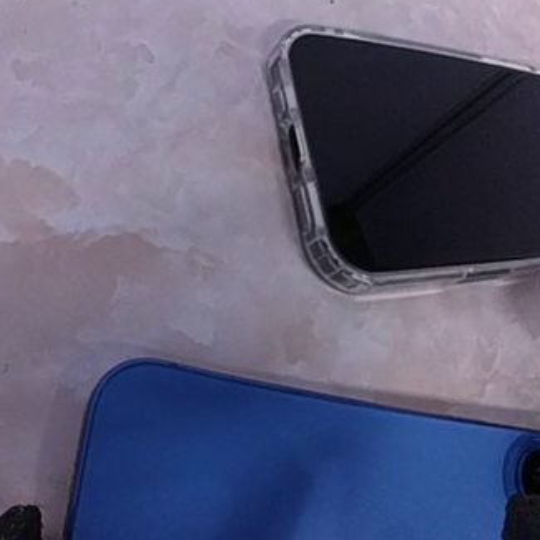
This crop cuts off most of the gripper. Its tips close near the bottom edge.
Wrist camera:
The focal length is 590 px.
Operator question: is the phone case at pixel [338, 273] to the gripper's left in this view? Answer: No.
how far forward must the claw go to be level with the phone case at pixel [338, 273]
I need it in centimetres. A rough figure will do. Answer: 6 centimetres.
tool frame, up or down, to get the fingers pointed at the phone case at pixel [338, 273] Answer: Up.
